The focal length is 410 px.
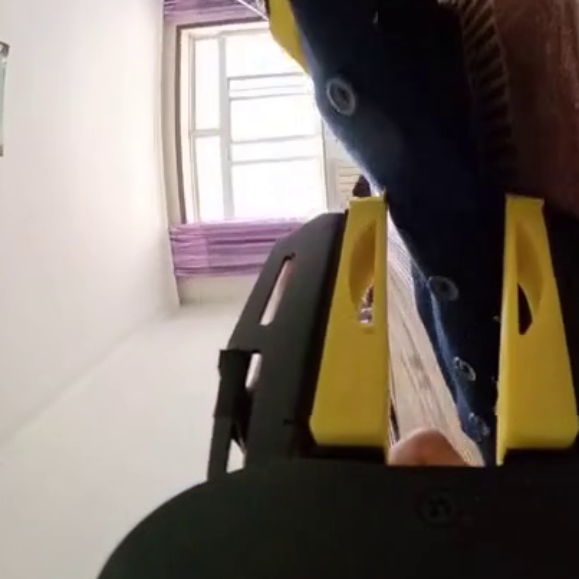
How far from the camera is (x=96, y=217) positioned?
157.57 inches

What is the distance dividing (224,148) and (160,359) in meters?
2.75

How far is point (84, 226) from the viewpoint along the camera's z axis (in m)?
3.82

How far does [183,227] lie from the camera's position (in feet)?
17.69

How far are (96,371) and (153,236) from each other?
1.83 metres

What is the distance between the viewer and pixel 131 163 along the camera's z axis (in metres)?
4.52

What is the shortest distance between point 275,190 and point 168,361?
8.302 ft

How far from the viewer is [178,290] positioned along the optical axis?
5.72m

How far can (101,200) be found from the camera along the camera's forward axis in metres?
4.07

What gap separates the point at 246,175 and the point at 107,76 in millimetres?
2173

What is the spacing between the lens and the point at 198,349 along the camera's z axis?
14.568 feet

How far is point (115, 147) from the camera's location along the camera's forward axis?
4.21 meters

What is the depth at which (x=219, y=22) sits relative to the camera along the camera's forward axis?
14.877 feet

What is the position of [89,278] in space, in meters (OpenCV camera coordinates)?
(-1.979, -0.031, 3.938)

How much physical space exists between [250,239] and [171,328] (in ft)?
4.83

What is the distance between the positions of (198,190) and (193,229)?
53.5 cm

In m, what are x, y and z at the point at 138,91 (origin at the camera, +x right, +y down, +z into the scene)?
(-1.932, -2.176, 4.459)

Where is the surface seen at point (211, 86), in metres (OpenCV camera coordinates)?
(-1.169, -2.573, 5.060)
